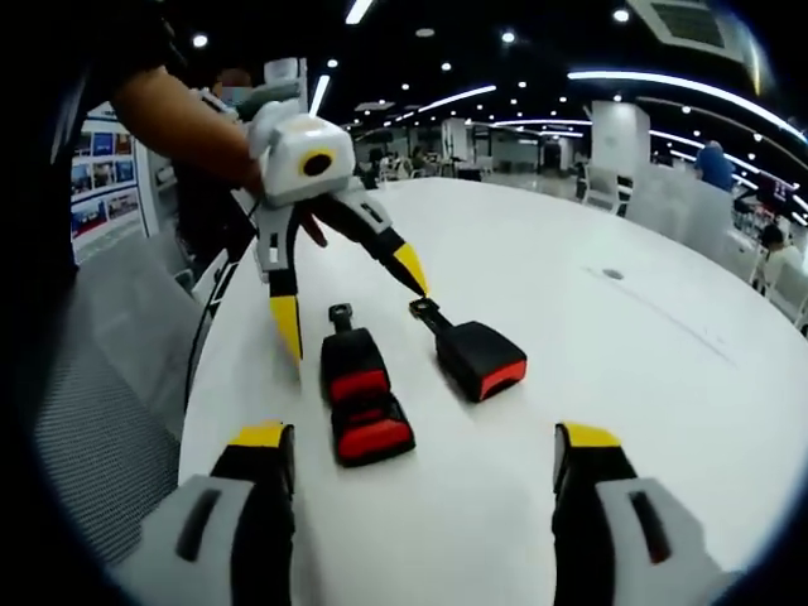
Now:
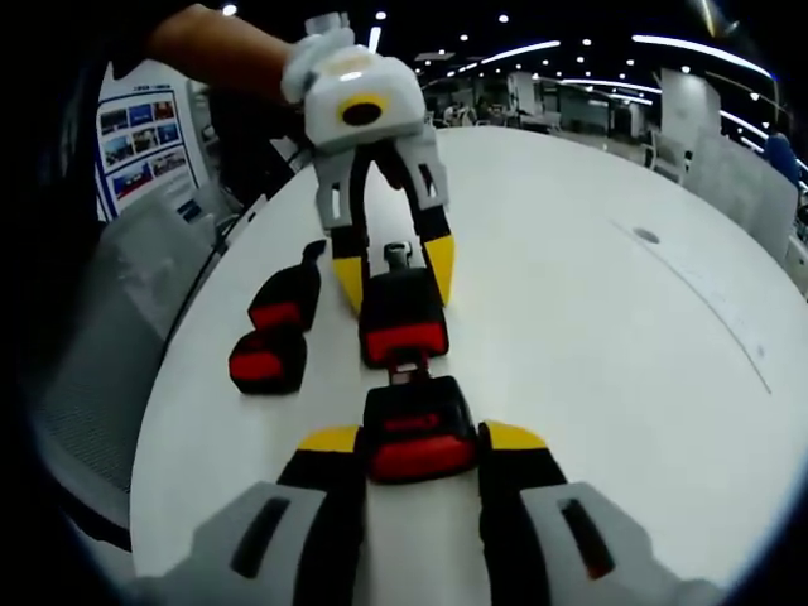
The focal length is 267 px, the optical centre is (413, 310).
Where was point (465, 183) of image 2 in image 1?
[449, 241]
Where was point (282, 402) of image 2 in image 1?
[395, 464]
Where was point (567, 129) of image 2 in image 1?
[498, 171]
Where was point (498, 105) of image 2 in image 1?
[433, 153]
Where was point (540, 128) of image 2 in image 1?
[474, 173]
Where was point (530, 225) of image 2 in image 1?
[525, 277]
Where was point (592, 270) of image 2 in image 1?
[585, 308]
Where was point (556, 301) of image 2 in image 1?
[571, 336]
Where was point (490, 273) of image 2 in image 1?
[517, 322]
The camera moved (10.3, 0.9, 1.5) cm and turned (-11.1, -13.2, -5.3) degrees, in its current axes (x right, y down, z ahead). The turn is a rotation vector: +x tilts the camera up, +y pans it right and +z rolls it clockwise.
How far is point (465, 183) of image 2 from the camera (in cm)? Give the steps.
Same point in image 1: (449, 241)
Lens distortion: too large to triangulate
Depth ≈ 41.6 cm
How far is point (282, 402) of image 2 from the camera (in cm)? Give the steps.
Same point in image 1: (395, 464)
Lens distortion: too large to triangulate
Depth ≈ 15.2 cm
